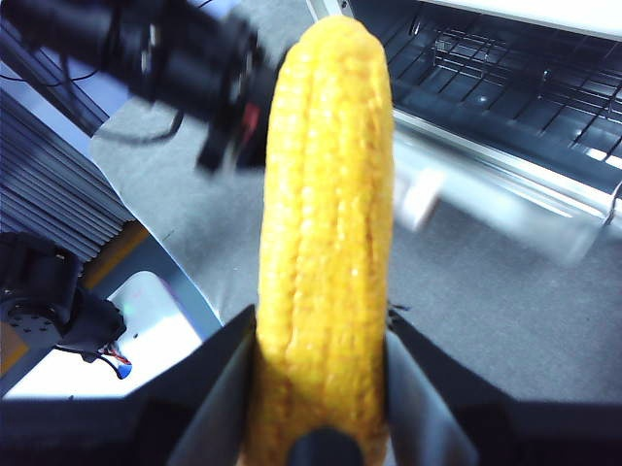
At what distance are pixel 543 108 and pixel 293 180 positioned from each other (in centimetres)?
38.1

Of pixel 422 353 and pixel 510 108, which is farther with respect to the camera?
pixel 510 108

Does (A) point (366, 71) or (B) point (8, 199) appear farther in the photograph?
(B) point (8, 199)

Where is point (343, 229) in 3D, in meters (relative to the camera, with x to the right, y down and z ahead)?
(0.006, 0.000, 0.100)

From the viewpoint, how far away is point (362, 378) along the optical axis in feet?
0.325

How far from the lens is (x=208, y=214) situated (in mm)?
539

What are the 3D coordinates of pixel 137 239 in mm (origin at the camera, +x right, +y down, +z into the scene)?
(-700, 30, 1699)

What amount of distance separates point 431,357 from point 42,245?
395mm

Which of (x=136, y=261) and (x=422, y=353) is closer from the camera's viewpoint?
(x=422, y=353)

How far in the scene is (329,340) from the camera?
98mm

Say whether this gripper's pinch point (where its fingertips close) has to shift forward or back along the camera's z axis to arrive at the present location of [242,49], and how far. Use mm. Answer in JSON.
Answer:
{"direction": "forward", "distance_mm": 156}

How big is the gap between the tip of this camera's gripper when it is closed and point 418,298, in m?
0.271

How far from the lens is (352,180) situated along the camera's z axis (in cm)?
10.1

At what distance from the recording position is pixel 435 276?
1.288 feet

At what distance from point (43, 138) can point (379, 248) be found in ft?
4.931

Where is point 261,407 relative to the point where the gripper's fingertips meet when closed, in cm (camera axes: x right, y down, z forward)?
(-1.3, 1.4, -3.3)

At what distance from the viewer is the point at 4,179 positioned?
1.308 m

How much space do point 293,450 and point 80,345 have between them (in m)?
0.433

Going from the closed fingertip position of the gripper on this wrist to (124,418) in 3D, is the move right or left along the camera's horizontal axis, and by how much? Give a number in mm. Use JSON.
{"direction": "left", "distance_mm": 24}

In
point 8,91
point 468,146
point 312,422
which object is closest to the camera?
point 312,422

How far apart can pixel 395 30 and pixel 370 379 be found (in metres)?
0.396

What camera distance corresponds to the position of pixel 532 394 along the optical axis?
12.59 inches

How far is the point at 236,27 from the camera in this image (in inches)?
11.50

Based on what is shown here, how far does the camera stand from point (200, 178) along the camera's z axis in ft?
1.903

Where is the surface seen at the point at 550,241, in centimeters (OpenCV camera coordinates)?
(19.6, 0.8, 37.2)

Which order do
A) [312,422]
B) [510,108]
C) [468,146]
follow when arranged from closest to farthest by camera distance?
1. [312,422]
2. [468,146]
3. [510,108]

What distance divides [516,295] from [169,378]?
1.094 feet
